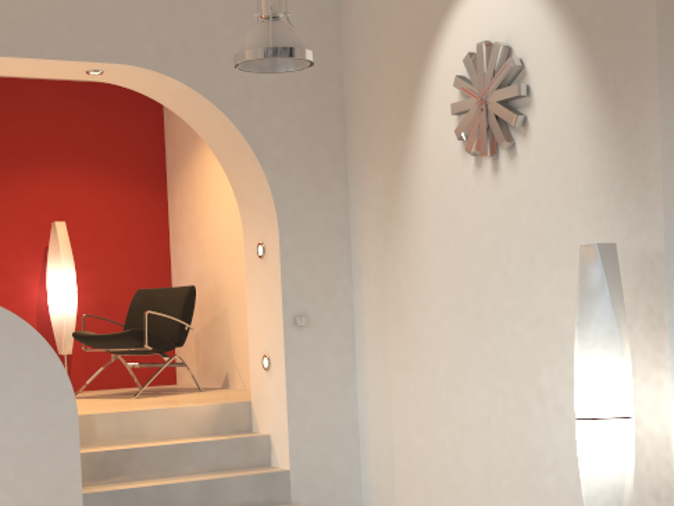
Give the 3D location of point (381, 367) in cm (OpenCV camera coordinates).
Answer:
(27, 69, 742)

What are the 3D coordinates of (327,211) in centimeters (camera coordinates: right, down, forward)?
(-6, -25, 765)

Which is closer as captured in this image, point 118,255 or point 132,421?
point 132,421

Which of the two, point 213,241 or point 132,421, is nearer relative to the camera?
point 132,421

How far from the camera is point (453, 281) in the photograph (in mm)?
6753

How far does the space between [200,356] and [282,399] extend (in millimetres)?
2477

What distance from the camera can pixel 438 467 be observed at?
272 inches

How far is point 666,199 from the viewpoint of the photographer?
5.09 meters

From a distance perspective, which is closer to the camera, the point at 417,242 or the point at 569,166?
the point at 569,166

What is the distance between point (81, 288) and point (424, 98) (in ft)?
13.3

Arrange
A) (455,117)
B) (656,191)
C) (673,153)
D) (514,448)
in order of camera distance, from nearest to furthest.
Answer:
1. (673,153)
2. (656,191)
3. (514,448)
4. (455,117)

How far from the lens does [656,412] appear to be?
213 inches

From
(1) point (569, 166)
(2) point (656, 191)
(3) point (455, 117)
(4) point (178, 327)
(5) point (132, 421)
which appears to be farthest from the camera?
(4) point (178, 327)

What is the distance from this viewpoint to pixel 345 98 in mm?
7753

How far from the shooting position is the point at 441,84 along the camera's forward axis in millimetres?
6841

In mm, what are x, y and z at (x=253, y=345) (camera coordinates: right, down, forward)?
(-531, 588, 7815)

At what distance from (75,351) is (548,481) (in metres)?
4.96

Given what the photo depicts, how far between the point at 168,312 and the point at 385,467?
8.32 feet

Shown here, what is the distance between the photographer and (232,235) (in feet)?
30.3

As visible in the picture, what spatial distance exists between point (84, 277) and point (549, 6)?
16.9 feet

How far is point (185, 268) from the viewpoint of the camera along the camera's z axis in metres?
10.1

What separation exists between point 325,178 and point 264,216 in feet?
1.46

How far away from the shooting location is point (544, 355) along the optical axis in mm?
6085
